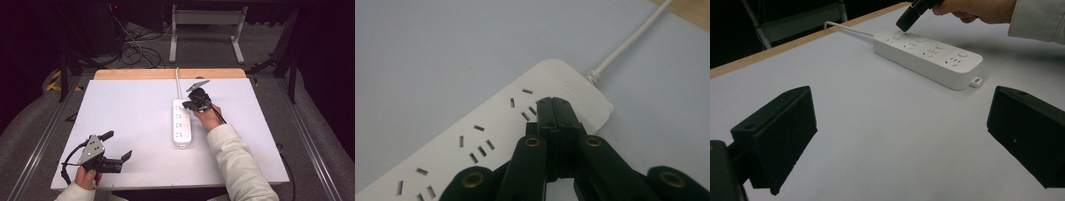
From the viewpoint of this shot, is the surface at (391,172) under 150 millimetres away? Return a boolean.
True
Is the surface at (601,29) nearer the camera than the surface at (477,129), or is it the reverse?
That's the surface at (477,129).
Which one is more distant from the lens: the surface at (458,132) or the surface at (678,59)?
The surface at (678,59) is farther.
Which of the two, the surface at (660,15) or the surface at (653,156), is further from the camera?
I think the surface at (660,15).
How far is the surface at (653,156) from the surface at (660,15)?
Roughly 162 millimetres in a straight line.
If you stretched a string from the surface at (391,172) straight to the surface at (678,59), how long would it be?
About 255 millimetres apart.
